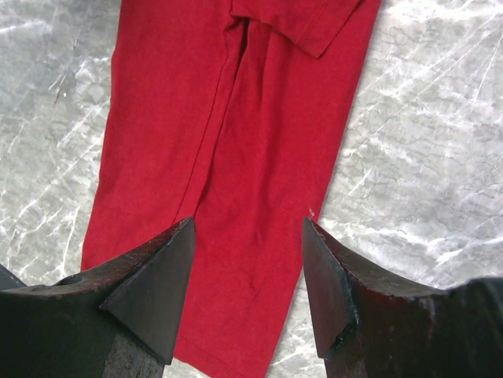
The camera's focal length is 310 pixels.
Q: The gripper needs to line up with the red cloth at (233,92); what side-to-side move does that take?
A: 1.8 cm left
Q: Would a 30 cm advance of the TCP along its approach vector fall short of the red cloth? Return a boolean.
A: false
